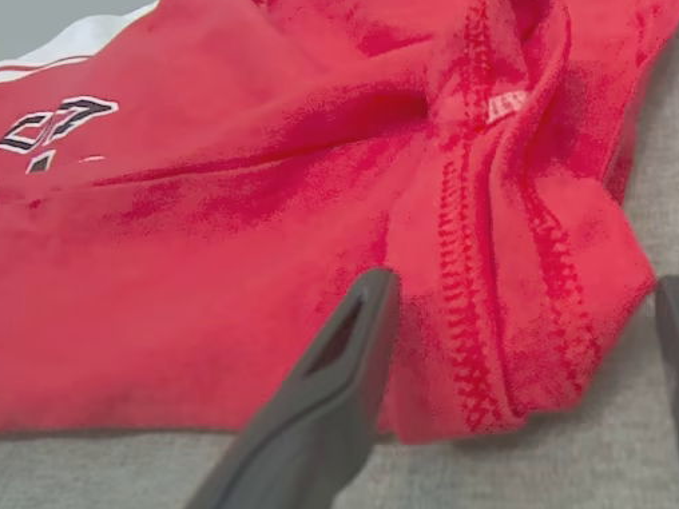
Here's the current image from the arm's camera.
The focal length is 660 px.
So how far away from us is the point at (616,380) in this picture? I need it in millimeters. Return JSON. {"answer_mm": 103}
Measure the straight-line distance from the point at (431,321) to the point at (354,119). I need it in millimeters. Return JSON. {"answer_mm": 74}
Tell me: the point at (20,209) or the point at (354,119), which is nearer the camera? Return JSON. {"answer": "point at (354,119)"}
How far into the scene is the point at (94,107), counting from the camera? I need it in millimeters. Return JSON. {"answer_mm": 270}
Find which of the point at (431,321) and the point at (16,429) lies farther from the camera. Return JSON. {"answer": "point at (16,429)"}
Not the pixel distance, the real one: how far is the point at (16,429) from the point at (20,209)? I need it in millimeters. Return JSON. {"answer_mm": 77}
Quick one: depth of the point at (239,160)? I need it in millimeters. Return JSON. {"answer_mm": 185}
